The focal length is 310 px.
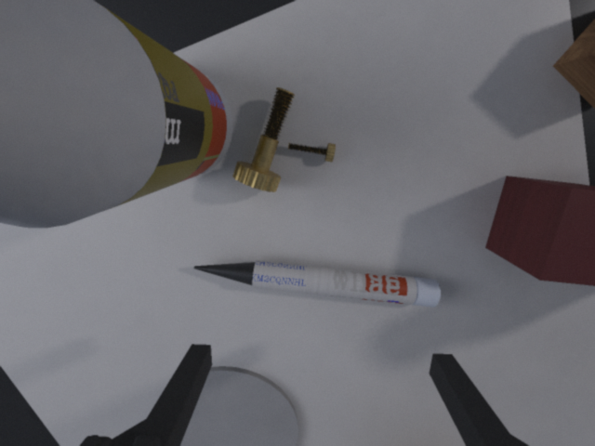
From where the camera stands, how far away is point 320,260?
18.6 cm

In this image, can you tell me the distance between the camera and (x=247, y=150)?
16.8 cm

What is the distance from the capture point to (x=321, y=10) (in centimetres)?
15.0

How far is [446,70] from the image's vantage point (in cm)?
15.7

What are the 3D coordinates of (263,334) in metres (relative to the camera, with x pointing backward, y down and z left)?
(-0.200, 0.072, 0.022)

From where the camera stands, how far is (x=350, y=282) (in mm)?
173

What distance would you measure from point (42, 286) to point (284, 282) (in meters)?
0.153

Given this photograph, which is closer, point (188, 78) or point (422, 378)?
point (188, 78)

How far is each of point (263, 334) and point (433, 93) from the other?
0.173 meters

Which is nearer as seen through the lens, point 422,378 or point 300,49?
point 300,49

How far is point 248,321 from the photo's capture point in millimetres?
197

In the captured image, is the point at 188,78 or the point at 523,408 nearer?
the point at 188,78

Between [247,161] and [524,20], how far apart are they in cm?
15.5

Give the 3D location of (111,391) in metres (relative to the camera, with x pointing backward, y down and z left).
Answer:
(-0.213, 0.117, 0.129)

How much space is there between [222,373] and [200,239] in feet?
0.306

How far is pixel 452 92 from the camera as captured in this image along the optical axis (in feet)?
0.525

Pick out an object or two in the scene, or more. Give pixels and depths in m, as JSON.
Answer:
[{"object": "marker", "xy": [330, 282], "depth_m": 0.173}, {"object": "bottle", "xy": [96, 113], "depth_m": 0.061}, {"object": "coaster", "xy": [242, 412], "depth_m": 0.212}, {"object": "bolt", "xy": [316, 150], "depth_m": 0.162}, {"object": "block", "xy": [547, 229], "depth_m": 0.140}]

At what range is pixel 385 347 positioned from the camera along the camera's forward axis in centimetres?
20.2
